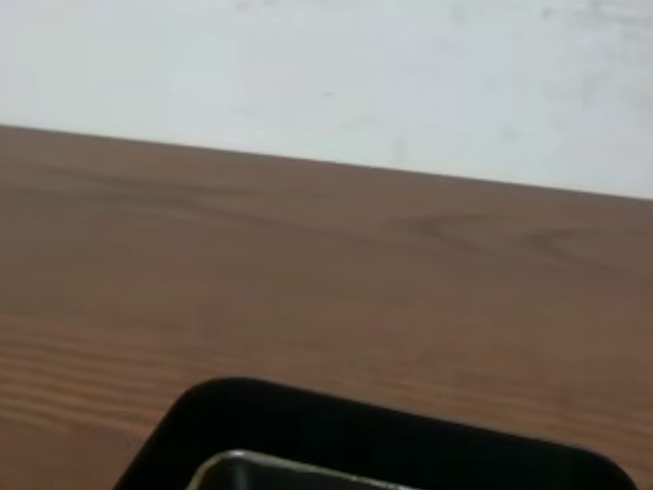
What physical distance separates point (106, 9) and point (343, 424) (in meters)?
0.450

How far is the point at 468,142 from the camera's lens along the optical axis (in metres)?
0.602

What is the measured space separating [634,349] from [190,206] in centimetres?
33.0

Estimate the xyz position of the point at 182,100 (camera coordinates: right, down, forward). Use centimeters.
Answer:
(-12.3, -12.4, 63.6)

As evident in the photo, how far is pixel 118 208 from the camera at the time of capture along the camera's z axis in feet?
1.788

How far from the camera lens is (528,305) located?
445 mm

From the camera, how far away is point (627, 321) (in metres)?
0.433

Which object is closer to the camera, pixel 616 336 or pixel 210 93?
pixel 616 336

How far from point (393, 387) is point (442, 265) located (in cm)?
13.6

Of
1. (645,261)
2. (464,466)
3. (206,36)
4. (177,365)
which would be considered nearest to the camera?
(464,466)

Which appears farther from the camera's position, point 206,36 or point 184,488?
point 206,36

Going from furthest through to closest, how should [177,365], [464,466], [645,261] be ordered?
[645,261]
[177,365]
[464,466]

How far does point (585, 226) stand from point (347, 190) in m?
0.190

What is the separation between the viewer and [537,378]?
1.258 feet

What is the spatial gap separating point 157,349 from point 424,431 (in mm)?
171

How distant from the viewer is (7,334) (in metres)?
0.408

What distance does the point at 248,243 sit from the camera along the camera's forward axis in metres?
0.504

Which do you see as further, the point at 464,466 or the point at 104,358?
the point at 104,358

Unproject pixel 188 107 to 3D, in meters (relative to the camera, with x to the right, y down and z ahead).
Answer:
(-0.118, -0.119, 0.638)

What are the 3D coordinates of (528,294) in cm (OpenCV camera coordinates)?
(13.2, 3.2, 45.8)

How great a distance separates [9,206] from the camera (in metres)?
0.543

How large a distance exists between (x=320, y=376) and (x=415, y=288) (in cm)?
10.8

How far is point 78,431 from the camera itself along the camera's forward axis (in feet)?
1.123
